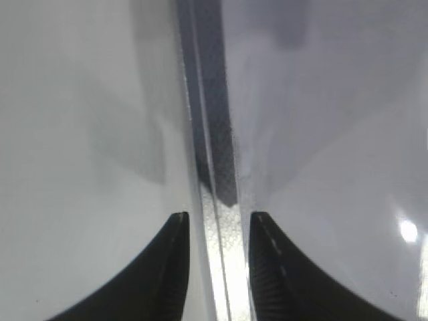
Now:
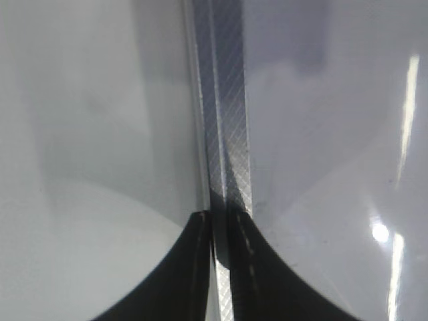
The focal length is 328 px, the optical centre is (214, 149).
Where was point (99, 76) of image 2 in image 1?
[101, 67]
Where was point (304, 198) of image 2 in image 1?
[292, 177]
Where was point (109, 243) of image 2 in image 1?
[115, 215]
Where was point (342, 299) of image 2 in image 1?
[334, 274]
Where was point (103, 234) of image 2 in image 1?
[109, 207]
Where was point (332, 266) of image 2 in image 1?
[322, 242]
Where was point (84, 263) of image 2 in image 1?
[94, 233]
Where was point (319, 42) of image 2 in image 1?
[298, 31]
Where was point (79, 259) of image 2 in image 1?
[89, 229]
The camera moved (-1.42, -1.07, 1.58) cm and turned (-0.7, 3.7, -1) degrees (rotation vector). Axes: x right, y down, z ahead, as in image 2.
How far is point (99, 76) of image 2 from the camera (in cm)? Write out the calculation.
In image 1: (101, 67)
Lens distortion: small
Without the rotation = (101, 67) rotated by (0.7, -3.7, 1) degrees = (78, 58)
Parallax in x = 78 − 99 = -21 px
Pixels from centre = 78 − 214 = -136 px
Depth = (focal length × move right − pixels from centre × move ahead) ÷ parallax = (328 × (-1.42) − (-136) × 1.58) ÷ (-21) = (-465.76 − (-214.88)) ÷ (-21) = -250.88 ÷ (-21) = 11.9 cm
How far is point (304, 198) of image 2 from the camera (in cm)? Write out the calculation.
In image 1: (292, 177)
Lens distortion: small
Without the rotation = (292, 177) rotated by (0.7, -3.7, 1) degrees = (269, 174)
Parallax in x = 269 − 304 = -35 px
Pixels from centre = 269 − 214 = 55 px
Depth = (focal length × move right − pixels from centre × move ahead) ÷ parallax = (328 × (-1.42) − 55 × 1.58) ÷ (-35) = (-465.76 − 86.9) ÷ (-35) = -552.66 ÷ (-35) = 15.8 cm
